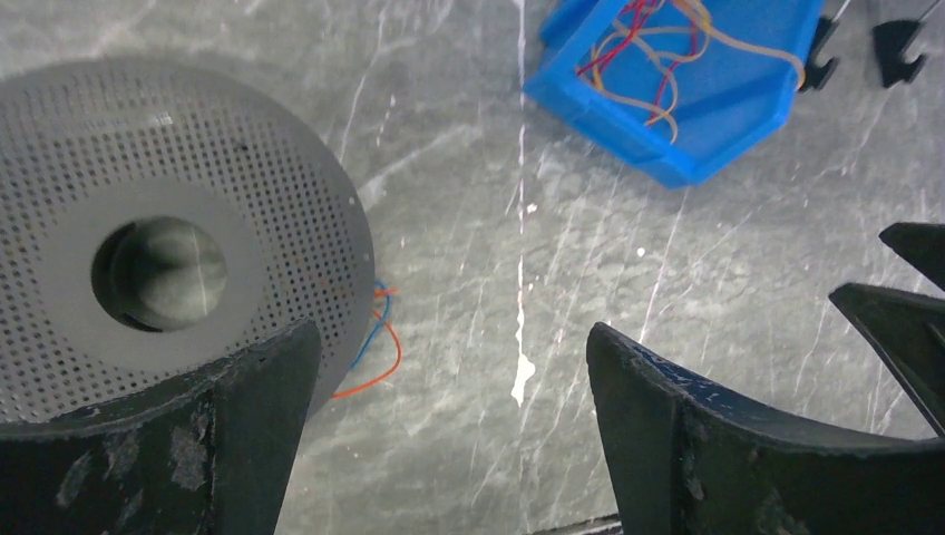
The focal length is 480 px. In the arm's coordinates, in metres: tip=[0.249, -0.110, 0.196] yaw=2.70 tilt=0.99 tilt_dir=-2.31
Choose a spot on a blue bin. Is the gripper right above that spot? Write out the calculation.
Blue bin: pixel (737, 83)
Going straight down, the gripper lands at: (371, 310)
Gap right in the picture ~ 0.269 m
Gap up in the picture ~ 0.168 m
Picture right, in the arm's axes = (cos(yaw), sin(yaw)) = (cos(2.70), sin(2.70)) = (-0.904, 0.427)
Picture up, in the arm's axes = (-sin(yaw), cos(yaw)) = (-0.427, -0.904)
Move = gap right * picture right + gap up * picture up = 0.269 * (-0.904, 0.427) + 0.168 * (-0.427, -0.904) = (-0.315, -0.037) m
New position = tip + move = (0.249, -0.110) + (-0.315, -0.037) = (-0.066, -0.147) m
Length of the move = sqrt((-0.315)**2 + (-0.037)**2) = 0.317 m
Lined up (within 0.02 m)? 0.317 >= 0.02, so no
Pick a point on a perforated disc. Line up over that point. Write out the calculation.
Perforated disc: pixel (152, 153)
Going straight down, the gripper lands at: (371, 310)
Gap right in the picture ~ -0.103 m
Gap up in the picture ~ 0.072 m
Picture right, in the arm's axes = (cos(yaw), sin(yaw)) = (cos(2.70), sin(2.70)) = (-0.904, 0.427)
Picture up, in the arm's axes = (-sin(yaw), cos(yaw)) = (-0.427, -0.904)
Move = gap right * picture right + gap up * picture up = -0.103 * (-0.904, 0.427) + 0.072 * (-0.427, -0.904) = (0.062, -0.109) m
New position = tip + move = (0.249, -0.110) + (0.062, -0.109) = (0.311, -0.219) m
Length of the move = sqrt(0.062**2 + (-0.109)**2) = 0.125 m
Lined up already (within 0.02 m)? 0.125 >= 0.02, so no
